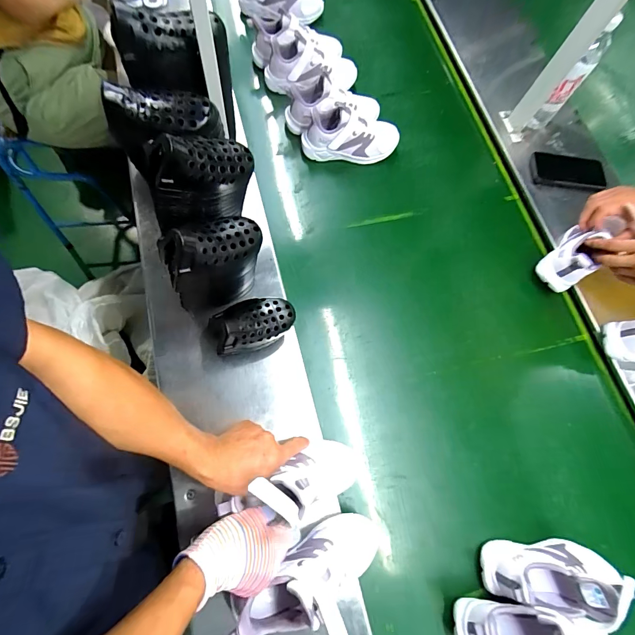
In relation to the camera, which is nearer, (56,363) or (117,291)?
(56,363)

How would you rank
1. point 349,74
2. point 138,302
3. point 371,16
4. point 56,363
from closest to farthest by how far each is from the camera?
1. point 56,363
2. point 349,74
3. point 371,16
4. point 138,302

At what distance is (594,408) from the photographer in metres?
0.661

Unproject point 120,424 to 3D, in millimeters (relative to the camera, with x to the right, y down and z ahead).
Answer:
(-189, 102, 335)

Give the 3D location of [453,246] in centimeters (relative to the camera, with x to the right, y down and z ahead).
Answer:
(27.5, -14.5, 71.5)

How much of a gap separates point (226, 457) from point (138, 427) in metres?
0.129

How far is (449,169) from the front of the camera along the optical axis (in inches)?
30.66

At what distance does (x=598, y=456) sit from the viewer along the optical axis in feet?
2.087

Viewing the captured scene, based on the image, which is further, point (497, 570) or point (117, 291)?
point (117, 291)

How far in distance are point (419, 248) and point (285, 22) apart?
1.891 ft

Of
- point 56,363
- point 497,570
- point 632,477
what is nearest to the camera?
point 56,363

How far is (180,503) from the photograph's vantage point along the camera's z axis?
0.511m

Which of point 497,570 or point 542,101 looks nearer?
point 497,570

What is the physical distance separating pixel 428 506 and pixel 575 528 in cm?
25.0

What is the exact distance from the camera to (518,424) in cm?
63.1

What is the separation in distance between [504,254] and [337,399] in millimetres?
458

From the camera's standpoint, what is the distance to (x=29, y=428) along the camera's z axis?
215 mm

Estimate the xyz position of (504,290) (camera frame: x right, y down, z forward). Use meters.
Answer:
(0.372, -0.053, 0.701)

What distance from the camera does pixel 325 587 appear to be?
1.430 feet

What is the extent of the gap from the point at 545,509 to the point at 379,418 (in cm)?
30.8

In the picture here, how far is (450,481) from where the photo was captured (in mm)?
591

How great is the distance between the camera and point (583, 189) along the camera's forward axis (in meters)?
0.771

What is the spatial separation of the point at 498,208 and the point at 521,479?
0.541m
